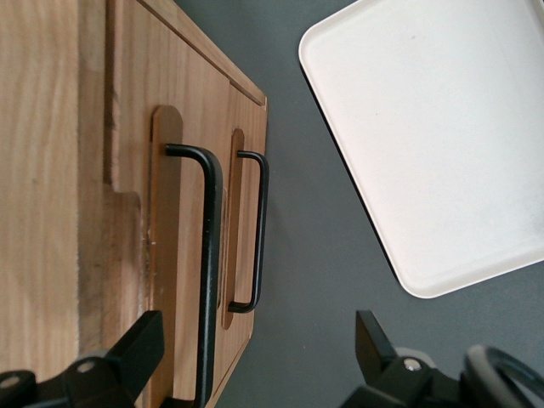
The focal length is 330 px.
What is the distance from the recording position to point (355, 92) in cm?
41.9

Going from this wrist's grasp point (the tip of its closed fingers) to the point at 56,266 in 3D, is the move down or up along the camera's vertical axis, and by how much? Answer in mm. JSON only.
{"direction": "up", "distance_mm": 27}

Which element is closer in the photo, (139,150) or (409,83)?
(139,150)

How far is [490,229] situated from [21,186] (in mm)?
463

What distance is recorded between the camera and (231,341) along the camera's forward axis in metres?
0.375

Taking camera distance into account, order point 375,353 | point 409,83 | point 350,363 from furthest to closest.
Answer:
point 350,363
point 409,83
point 375,353

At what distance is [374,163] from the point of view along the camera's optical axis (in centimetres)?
42.4

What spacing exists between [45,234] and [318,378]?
0.444 metres

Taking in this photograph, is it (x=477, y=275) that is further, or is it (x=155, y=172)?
(x=477, y=275)

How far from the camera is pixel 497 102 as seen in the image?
38.9cm

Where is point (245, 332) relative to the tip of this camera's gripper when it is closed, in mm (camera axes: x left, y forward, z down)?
(32, 282, 119)

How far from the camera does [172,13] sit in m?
0.187

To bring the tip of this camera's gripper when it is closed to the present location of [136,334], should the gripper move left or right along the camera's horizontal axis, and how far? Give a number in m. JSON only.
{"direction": "left", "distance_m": 0.042}

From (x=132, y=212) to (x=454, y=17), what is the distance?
428 mm

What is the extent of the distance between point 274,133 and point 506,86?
0.939ft

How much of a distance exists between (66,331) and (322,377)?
0.418 meters

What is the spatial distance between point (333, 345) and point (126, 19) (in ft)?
1.482

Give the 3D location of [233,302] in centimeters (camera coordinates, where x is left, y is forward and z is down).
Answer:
(4.6, 34.9, 10.5)

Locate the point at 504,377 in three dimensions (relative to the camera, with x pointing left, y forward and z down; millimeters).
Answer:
(-63, 90, 48)

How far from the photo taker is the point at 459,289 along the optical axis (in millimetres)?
421

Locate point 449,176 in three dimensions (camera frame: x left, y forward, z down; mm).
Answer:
(-217, 408, -35)

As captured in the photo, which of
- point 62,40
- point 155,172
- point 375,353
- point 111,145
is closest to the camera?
point 375,353

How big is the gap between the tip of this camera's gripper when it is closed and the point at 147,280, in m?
0.068

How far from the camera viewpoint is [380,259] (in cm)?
43.7

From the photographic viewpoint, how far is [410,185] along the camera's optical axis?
0.418 metres

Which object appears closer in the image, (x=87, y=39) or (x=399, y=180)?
(x=87, y=39)

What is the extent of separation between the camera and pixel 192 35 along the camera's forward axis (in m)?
0.213
